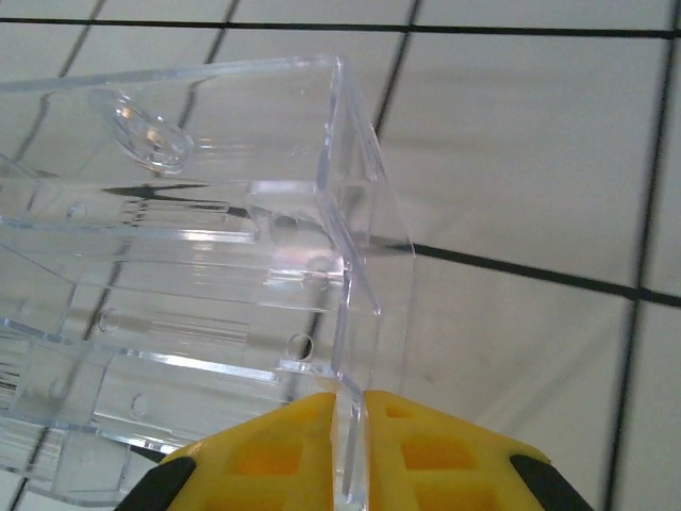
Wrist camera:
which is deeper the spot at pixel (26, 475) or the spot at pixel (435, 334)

The spot at pixel (26, 475).

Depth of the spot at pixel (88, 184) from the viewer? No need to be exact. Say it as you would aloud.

Twenty-one centimetres.

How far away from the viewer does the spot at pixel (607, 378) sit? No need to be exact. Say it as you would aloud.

Twelve centimetres.

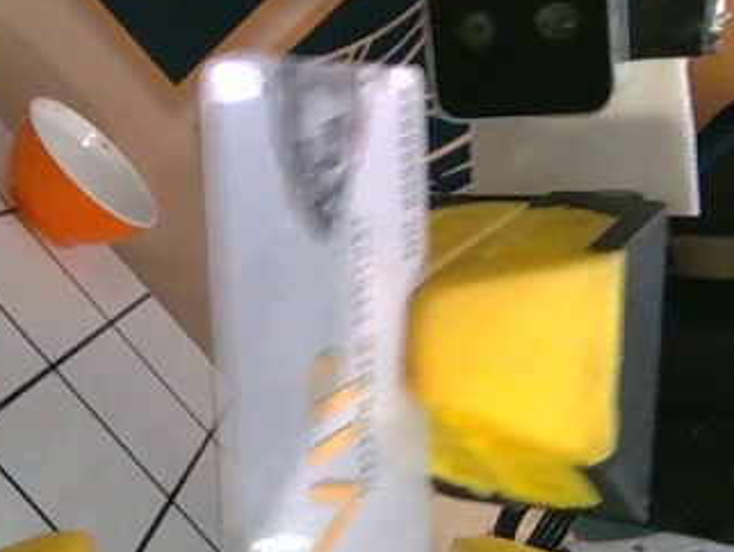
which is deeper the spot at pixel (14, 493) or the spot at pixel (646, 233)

The spot at pixel (14, 493).

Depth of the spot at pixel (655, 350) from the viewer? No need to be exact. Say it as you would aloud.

Seventeen centimetres.

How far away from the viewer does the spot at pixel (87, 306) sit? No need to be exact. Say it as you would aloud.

Fifty-eight centimetres.

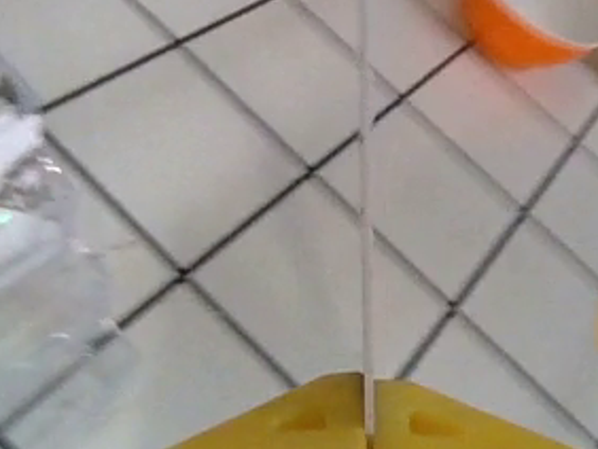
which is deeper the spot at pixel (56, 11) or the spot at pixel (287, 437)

The spot at pixel (56, 11).

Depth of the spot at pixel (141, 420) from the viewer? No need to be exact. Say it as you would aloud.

Thirty-three centimetres.

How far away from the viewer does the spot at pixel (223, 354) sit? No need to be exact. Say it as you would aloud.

Thirty-six centimetres.

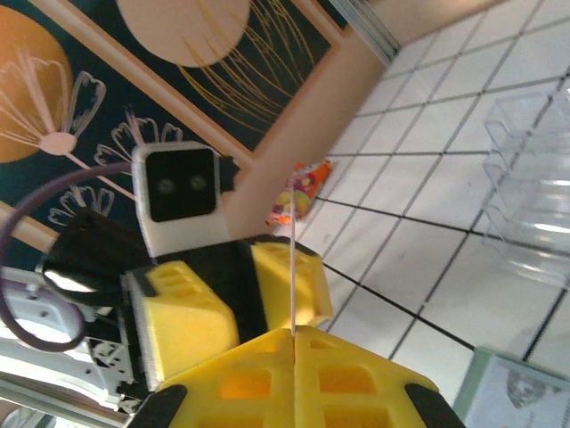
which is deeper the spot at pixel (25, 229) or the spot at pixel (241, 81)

The spot at pixel (241, 81).

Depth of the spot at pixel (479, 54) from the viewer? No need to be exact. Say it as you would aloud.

Fifty-one centimetres.

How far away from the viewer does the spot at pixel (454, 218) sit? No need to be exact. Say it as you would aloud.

Thirty-seven centimetres.

